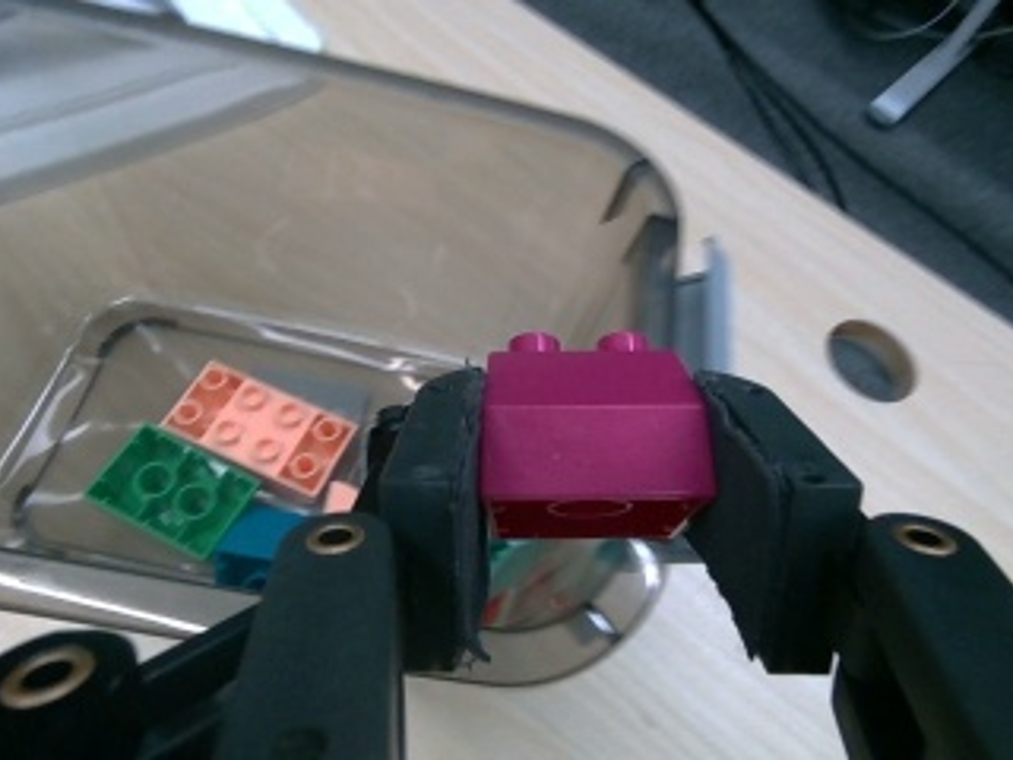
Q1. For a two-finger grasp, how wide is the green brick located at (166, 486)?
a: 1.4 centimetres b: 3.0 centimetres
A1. b

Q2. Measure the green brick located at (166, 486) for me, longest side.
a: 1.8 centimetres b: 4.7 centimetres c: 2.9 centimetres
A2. b

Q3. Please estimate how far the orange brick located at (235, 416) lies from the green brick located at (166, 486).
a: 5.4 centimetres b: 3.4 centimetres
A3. b

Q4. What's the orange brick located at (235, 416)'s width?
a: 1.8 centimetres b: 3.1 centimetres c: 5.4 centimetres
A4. b

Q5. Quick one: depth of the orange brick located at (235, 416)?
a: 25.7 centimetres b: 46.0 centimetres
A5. a

